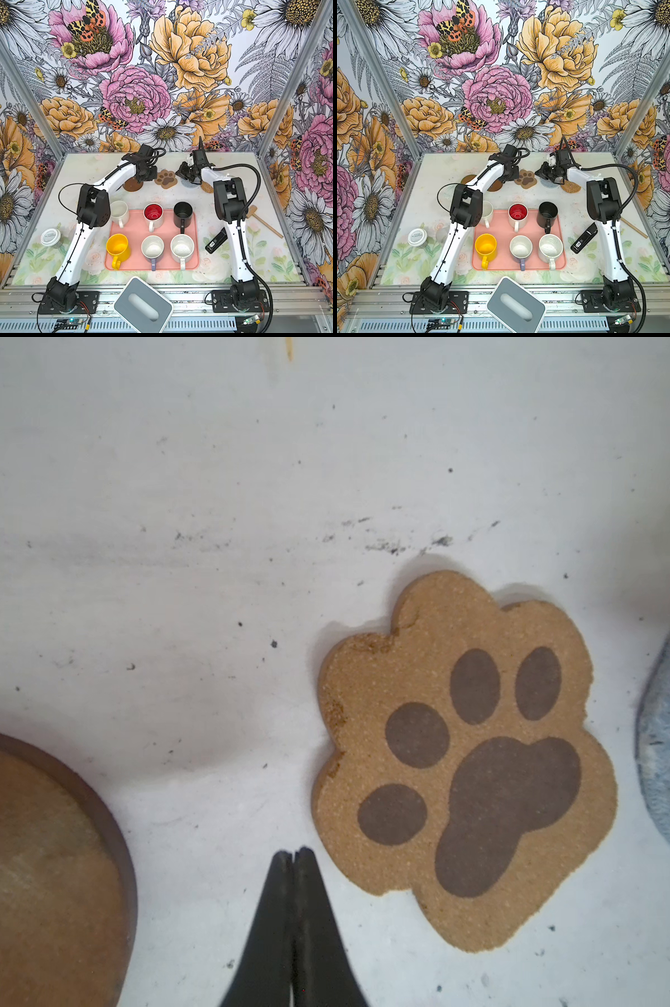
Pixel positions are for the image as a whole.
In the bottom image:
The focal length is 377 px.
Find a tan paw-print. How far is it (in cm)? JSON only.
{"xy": [462, 755], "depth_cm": 13.3}
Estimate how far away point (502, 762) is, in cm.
13.7
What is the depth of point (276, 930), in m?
0.069
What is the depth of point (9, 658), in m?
0.109
